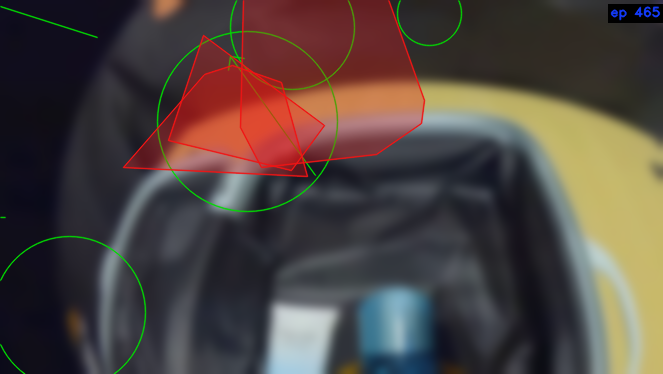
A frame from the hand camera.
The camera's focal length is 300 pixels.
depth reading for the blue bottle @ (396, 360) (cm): 10
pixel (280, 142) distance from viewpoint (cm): 29
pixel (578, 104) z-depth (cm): 47
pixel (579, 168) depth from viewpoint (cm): 29
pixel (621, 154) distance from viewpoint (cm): 30
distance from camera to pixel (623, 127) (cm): 35
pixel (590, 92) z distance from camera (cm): 43
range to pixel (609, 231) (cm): 22
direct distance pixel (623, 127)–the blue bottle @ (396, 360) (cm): 61
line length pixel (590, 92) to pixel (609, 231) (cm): 44
